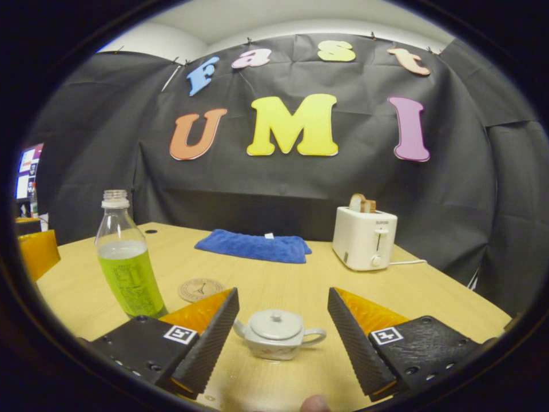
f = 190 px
In this picture, how far from the camera is the surface at (330, 178)? Reply in plain English.
Answer: Measured from the camera, the surface at (330, 178) is 63 cm away.
Which sits further from the lens, the surface at (219, 307) or the surface at (287, 241)? Reply in plain English.
Answer: Checking the surface at (287, 241) against the surface at (219, 307), the farther from the camera turns out to be the surface at (287, 241).
What's the 3D distance the surface at (330, 178) to the surface at (373, 264)? Reply in plain English.
Answer: The straight-line distance between the surface at (330, 178) and the surface at (373, 264) is 37 cm.
The surface at (329, 142) to the surface at (287, 241), how far? Reply in plain English.
Answer: Taking depth into account, the surface at (329, 142) and the surface at (287, 241) are 44 cm apart.
Give the depth of the surface at (150, 270) relative to the camera. Reply in plain English.
Answer: From the look of it, the surface at (150, 270) is 15 cm from the camera.
